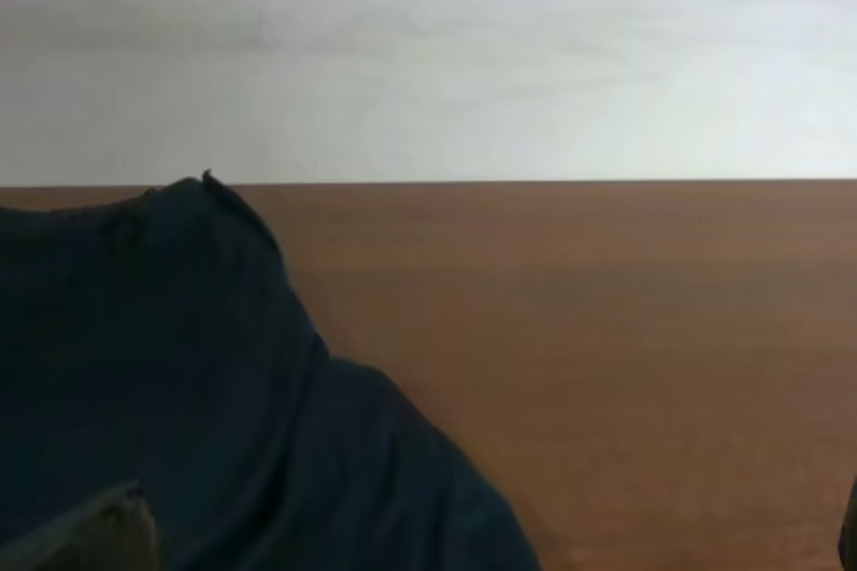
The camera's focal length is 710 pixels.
- How much lateral travel brings the tool tip in line with the navy cloth at <70, 354>, in centimeters? No need to be exact. Leave out the unit. Use signs: + is right.
= -23
- how far away is the navy cloth at <70, 354> from the camera in this shot
I need it in centimeters. No need to be exact. Leave out the unit.
= 38
